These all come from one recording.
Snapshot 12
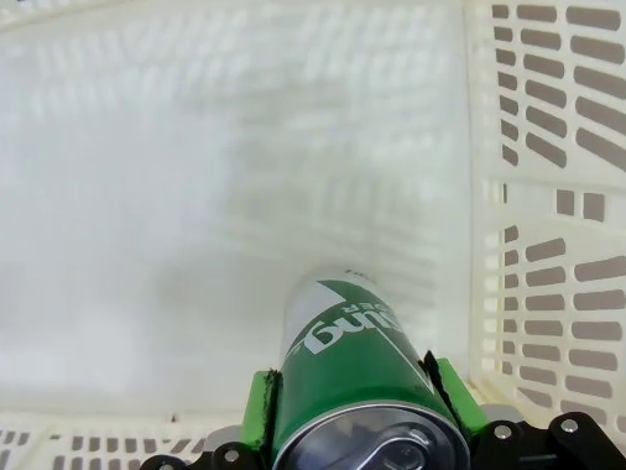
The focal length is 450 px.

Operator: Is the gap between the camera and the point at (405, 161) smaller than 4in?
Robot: No
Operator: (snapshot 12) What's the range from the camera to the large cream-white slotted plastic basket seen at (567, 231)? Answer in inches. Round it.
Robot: 6in
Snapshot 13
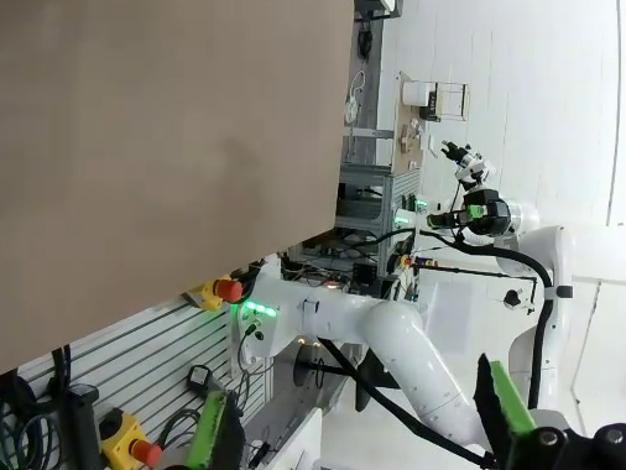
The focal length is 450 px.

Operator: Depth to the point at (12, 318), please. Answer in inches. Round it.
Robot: 13in
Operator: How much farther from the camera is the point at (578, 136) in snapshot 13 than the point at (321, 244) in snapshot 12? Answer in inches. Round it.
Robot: 126in
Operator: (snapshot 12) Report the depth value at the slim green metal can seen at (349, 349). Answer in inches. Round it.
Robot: 5in
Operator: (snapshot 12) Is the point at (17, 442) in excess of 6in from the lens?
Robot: Yes
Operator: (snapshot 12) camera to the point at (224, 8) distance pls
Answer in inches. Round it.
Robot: 8in
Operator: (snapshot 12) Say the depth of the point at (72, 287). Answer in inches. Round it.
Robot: 9in
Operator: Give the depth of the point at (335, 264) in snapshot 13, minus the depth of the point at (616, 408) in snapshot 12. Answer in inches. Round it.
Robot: 104in
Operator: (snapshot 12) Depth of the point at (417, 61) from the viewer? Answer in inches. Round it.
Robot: 9in
